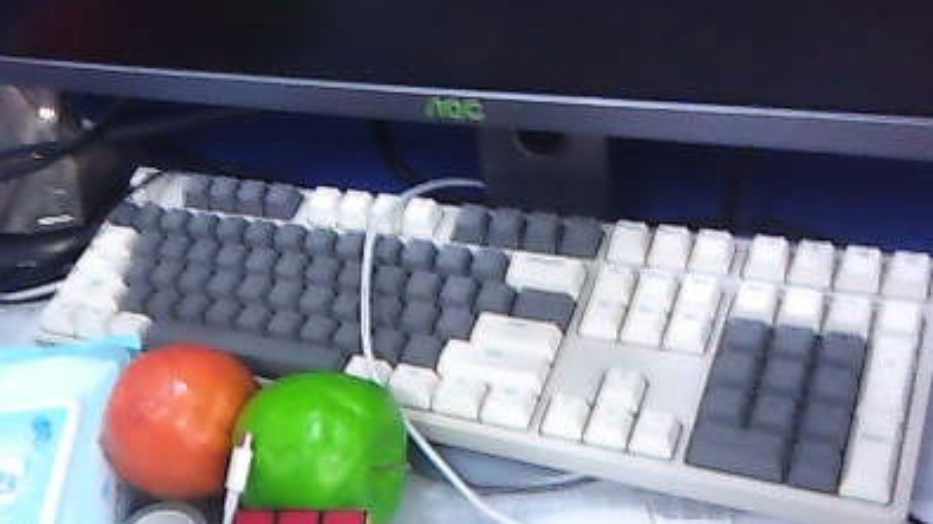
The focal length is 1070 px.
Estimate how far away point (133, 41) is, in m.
0.470
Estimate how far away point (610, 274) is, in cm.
51.7
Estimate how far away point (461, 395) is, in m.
0.500
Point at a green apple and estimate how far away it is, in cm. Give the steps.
Location: (329, 428)
Edges: (234, 430), (405, 455)
Apparent size = √((405 - 234)² + (455 - 430)²) = 173 px
Real size ≈ 7.7 cm
Distance from the camera = focal length × real size / apparent size = 1070 × 7.7 / 173 = 47.6 cm
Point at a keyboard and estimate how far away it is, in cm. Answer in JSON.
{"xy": [712, 364], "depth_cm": 47.4}
